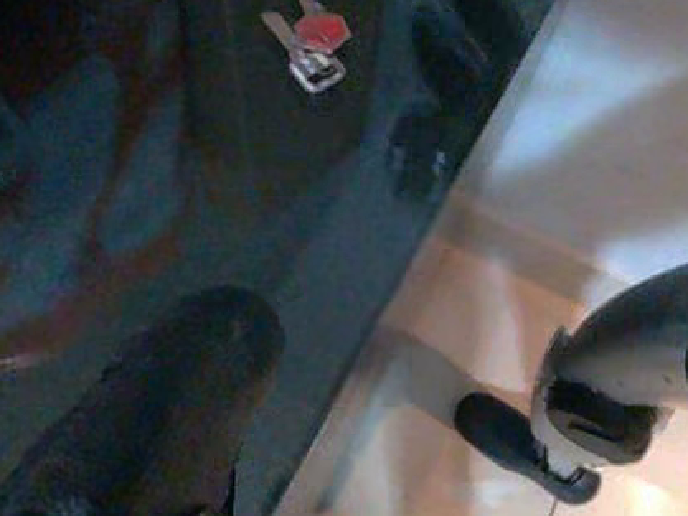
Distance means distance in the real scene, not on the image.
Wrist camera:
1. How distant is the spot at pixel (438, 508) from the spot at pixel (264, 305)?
Straight line: 66.9 centimeters.
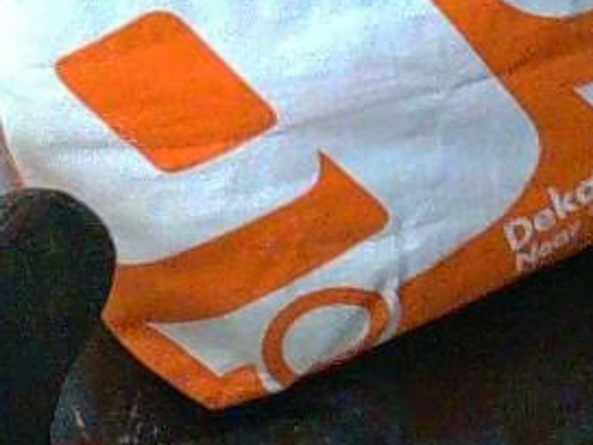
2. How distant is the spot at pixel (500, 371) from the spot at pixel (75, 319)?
Straight line: 33.2 centimeters.
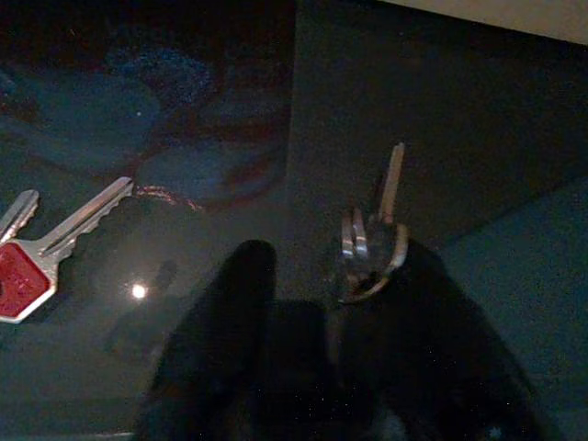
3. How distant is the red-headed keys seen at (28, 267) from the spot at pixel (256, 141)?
Straight line: 7.7 centimeters.
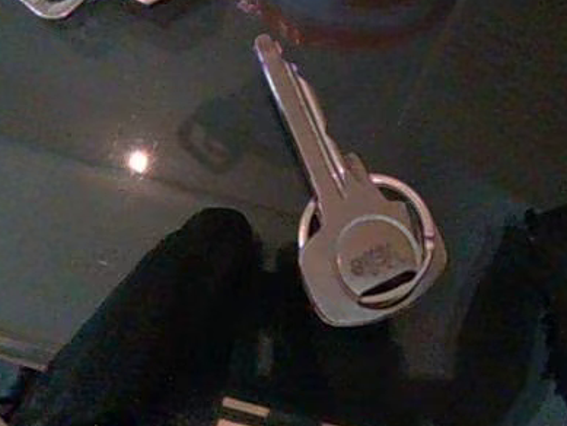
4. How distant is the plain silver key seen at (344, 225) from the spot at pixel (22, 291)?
Straight line: 6.2 centimeters.
